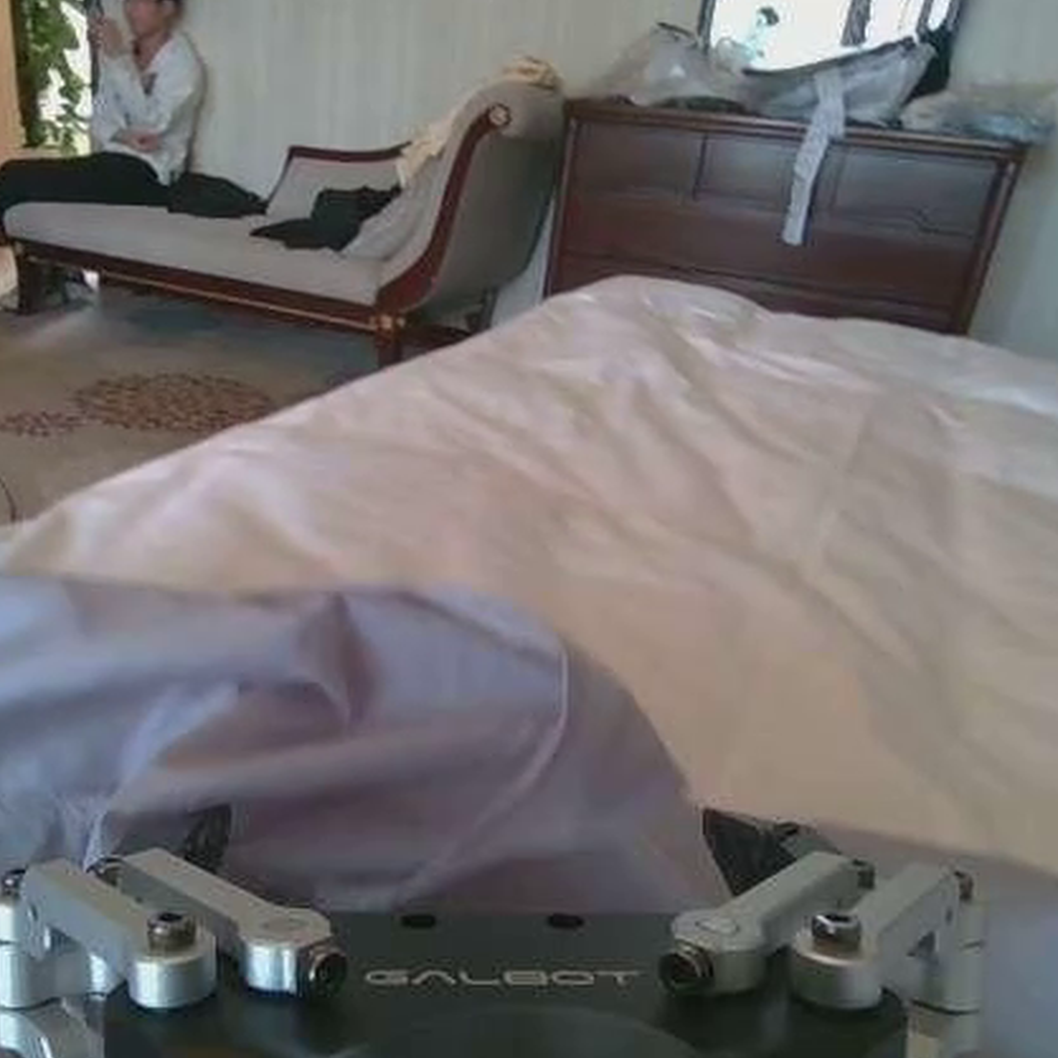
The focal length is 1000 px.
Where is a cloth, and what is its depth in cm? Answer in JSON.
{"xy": [158, 97], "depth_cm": 367.1}
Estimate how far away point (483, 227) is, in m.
2.950
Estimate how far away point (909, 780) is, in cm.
40.6
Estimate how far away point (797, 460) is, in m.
0.763
